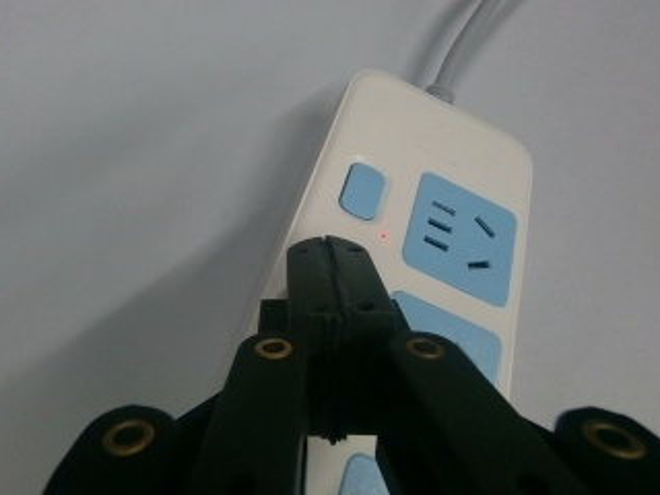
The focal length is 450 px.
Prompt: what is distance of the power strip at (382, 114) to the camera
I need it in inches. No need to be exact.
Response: 6

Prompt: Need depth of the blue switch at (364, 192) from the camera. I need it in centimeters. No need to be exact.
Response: 13

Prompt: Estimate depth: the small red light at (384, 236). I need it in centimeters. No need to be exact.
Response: 13

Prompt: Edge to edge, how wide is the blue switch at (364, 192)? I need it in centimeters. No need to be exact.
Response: 1

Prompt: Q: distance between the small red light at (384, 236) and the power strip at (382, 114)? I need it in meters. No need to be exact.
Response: 0.04

